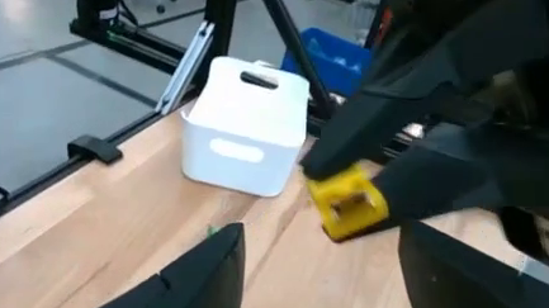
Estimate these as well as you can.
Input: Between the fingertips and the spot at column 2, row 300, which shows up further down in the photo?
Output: The spot at column 2, row 300
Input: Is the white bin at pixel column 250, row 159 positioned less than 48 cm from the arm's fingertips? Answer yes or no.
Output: Yes
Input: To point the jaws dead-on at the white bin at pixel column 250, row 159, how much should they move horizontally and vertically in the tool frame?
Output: 4.6 cm to the left; 9.4 cm down
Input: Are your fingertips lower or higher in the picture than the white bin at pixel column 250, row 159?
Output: Lower
